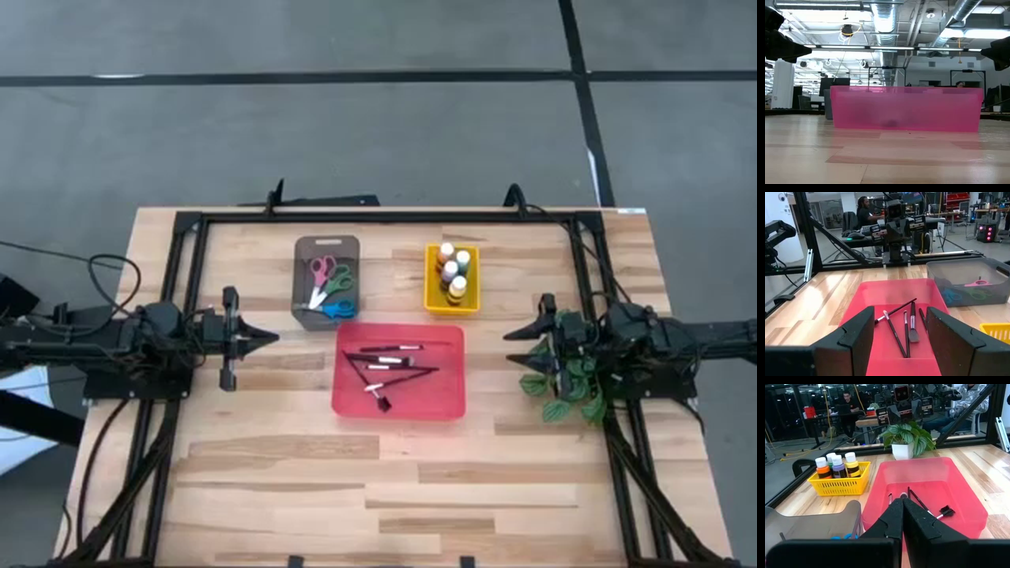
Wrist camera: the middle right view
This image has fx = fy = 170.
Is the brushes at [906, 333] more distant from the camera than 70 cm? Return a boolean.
false
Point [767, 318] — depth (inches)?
17.2 in
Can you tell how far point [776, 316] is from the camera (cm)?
44.3 cm
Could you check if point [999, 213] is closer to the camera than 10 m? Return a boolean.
true
